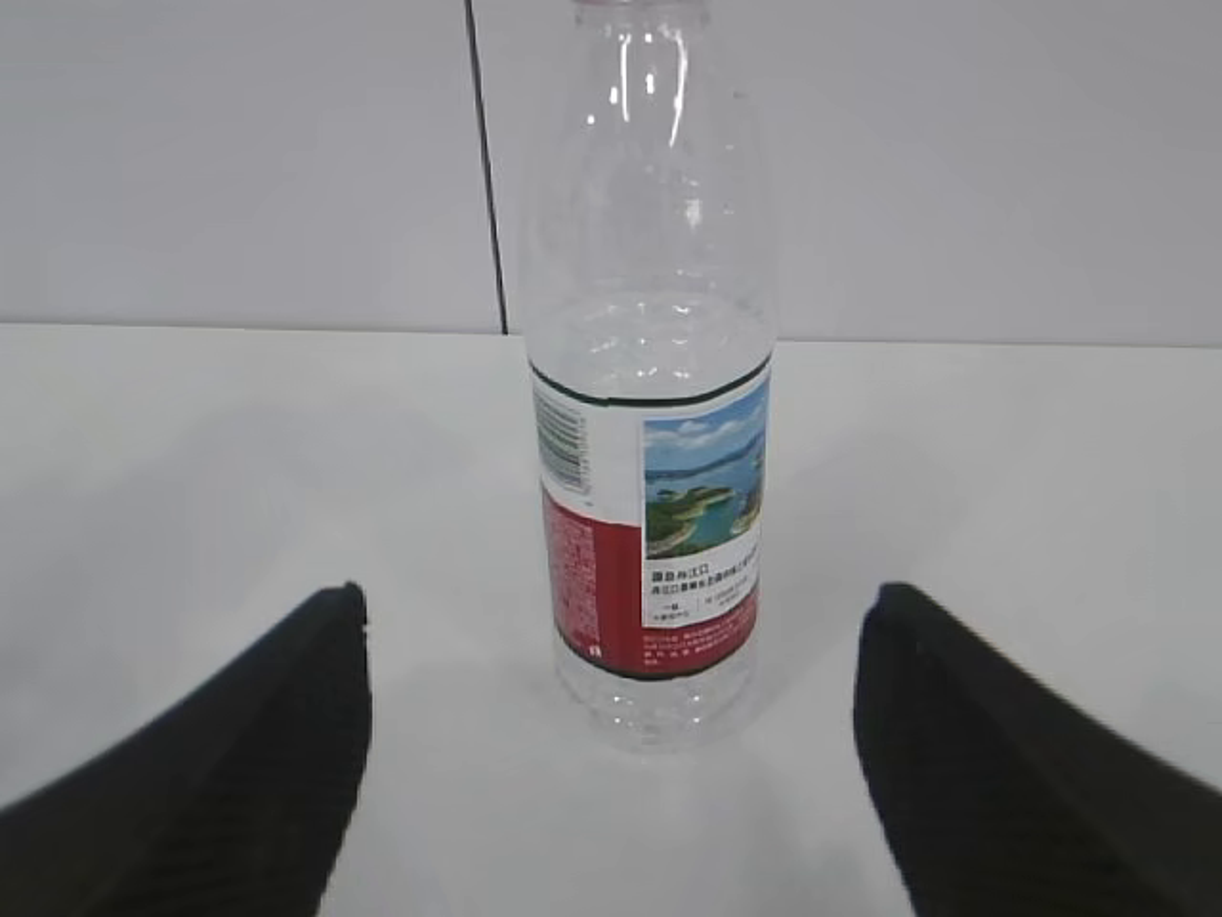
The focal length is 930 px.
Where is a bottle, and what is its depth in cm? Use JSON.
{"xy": [646, 297], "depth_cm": 21.0}
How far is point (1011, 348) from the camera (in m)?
0.49
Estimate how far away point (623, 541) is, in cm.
23.7
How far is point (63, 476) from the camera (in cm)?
41.8
